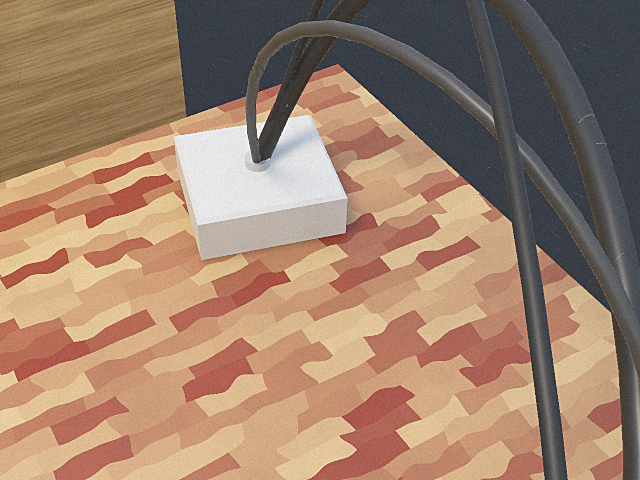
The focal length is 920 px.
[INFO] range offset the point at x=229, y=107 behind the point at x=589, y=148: 293 mm
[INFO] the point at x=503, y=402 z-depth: 427 mm
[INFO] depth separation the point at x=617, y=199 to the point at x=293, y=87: 195 mm
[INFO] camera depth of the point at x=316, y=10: 439 mm
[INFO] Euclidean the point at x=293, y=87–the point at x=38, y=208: 160 mm
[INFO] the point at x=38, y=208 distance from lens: 512 mm
